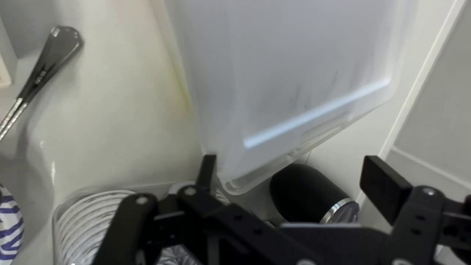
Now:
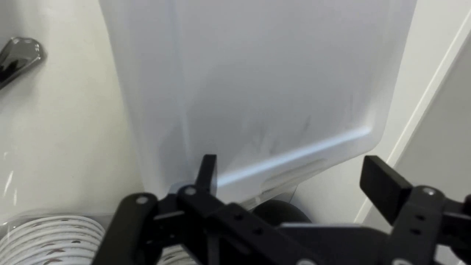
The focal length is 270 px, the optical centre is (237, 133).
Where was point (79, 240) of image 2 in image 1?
hidden
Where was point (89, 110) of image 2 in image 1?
[125, 92]
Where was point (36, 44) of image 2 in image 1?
[75, 32]
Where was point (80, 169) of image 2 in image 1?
[122, 147]
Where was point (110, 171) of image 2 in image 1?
[147, 147]
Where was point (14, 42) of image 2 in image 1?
[55, 34]
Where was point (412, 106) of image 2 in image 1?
[423, 59]
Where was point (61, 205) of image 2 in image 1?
[108, 182]
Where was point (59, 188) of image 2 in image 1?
[105, 166]
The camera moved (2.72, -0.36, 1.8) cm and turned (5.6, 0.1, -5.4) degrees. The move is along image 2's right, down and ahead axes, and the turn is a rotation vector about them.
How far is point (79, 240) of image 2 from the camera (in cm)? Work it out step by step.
In image 1: hidden, so can't triangulate
Estimated depth ~ 23.4 cm
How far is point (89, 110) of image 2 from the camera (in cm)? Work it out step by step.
In image 1: (125, 92)
Lens distortion: small
Corrected for the turn = (125, 92) rotated by (-5.6, -0.1, 5.4) degrees = (129, 108)
Shift in x = 129 - 89 = 40 px
Pixels from centre = 129 - 237 = -108 px
Depth = (focal length * move right - pixels from centre * move ahead) / shift = (270 * 2.72 - (-108) * 1.8) / 40 = (734.4 - (-194.4)) / 40 = 928.8 / 40 = 23.2 cm
